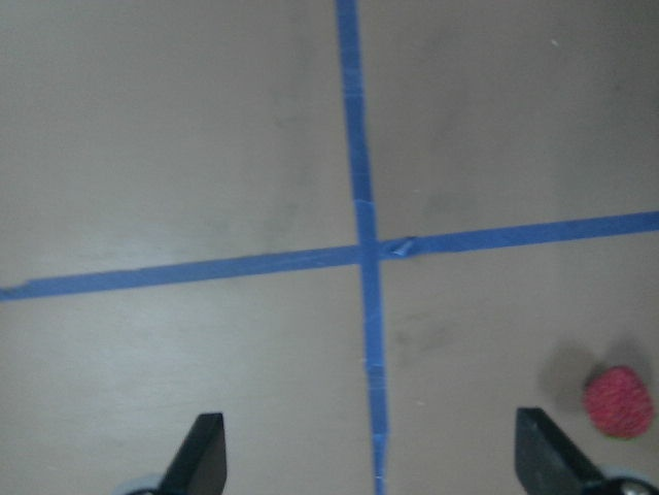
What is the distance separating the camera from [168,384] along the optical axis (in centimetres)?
25.4

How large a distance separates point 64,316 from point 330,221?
5.73 inches

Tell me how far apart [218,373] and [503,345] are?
15.0 cm

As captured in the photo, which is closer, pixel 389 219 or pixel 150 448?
pixel 389 219

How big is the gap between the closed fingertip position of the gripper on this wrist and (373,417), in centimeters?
10.3

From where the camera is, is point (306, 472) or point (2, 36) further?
point (306, 472)

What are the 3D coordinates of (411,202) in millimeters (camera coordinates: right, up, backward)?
(40, 23, -235)

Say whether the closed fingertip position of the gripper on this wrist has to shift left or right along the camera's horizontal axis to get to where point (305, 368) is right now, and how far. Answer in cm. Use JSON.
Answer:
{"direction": "left", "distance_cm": 2.6}

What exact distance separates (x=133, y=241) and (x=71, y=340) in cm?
6.4

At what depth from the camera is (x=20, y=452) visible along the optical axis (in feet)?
0.857

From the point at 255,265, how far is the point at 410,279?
0.079 m

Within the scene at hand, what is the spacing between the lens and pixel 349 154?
231 millimetres

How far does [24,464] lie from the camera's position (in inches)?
10.34

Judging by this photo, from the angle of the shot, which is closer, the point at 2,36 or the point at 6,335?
the point at 2,36

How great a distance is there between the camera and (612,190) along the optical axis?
234mm

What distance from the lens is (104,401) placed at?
255 mm

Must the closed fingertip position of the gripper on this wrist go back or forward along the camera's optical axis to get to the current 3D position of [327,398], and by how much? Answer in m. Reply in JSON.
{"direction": "forward", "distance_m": 0.095}

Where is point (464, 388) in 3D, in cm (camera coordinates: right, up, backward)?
(7.2, -7.4, -25.5)

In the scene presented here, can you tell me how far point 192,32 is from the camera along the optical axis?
0.220 metres

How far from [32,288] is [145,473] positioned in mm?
118

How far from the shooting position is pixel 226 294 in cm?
24.4

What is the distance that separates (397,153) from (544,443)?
0.145 metres

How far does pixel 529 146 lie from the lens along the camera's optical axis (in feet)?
0.755

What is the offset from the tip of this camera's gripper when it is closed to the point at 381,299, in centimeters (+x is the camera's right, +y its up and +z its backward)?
(1.4, 3.2, -8.5)

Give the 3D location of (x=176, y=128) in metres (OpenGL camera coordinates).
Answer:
(-0.074, 0.058, -0.228)
